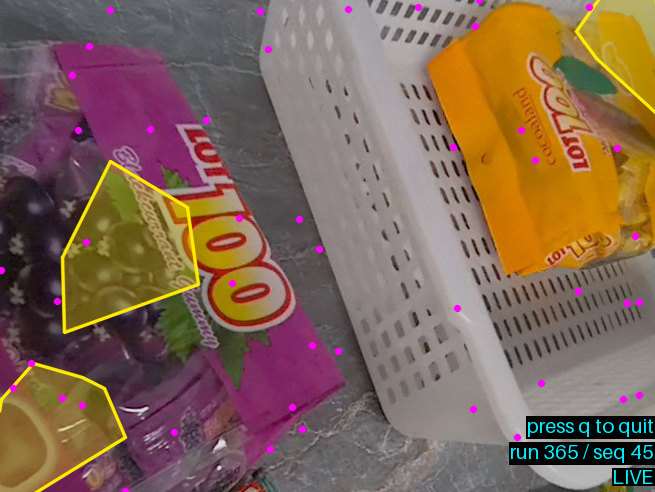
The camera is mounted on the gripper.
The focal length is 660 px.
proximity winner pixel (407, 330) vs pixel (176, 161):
pixel (176, 161)
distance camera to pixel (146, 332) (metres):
0.202
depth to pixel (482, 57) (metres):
0.390
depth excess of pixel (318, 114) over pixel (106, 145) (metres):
0.086
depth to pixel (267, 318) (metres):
0.225
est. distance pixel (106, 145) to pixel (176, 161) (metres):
0.022
